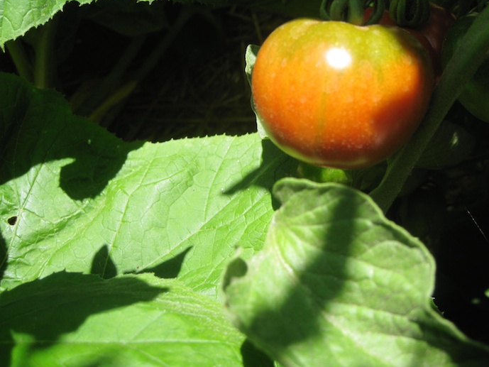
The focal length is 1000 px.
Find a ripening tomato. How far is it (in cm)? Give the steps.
Pixel: (341, 90)
Endpoints: (251, 87), (430, 94)
Apparent size = √((430 − 251)² + (94 − 87)²) = 179 px
True size ≈ 6.4 cm
Depth = focal length × true size / apparent size = 1000 × 6.4 / 179 = 35.8 cm
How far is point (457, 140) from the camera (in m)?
0.451
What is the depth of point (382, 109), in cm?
35.6
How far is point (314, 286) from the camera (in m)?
0.335
